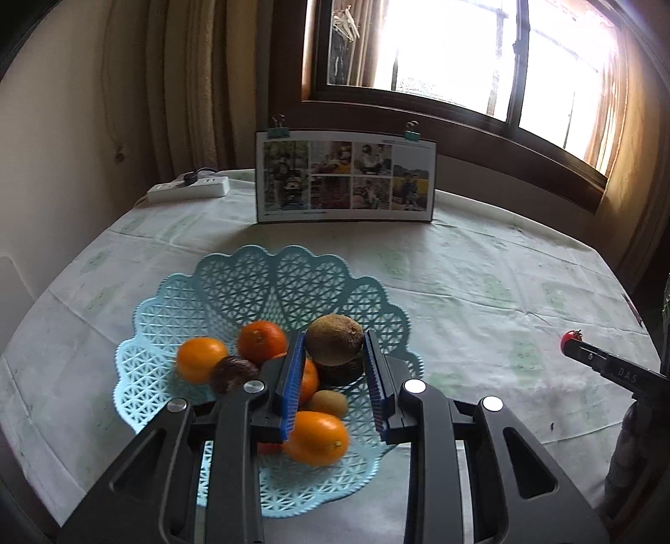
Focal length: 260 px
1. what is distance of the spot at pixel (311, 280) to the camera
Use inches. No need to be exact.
9 in.
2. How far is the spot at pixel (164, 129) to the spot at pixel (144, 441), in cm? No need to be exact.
91 cm.
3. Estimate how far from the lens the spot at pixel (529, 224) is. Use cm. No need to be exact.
46 cm.
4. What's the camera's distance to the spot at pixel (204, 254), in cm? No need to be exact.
32 cm.
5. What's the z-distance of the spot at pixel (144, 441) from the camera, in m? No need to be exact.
0.05 m.
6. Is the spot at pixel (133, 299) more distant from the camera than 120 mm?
Yes.
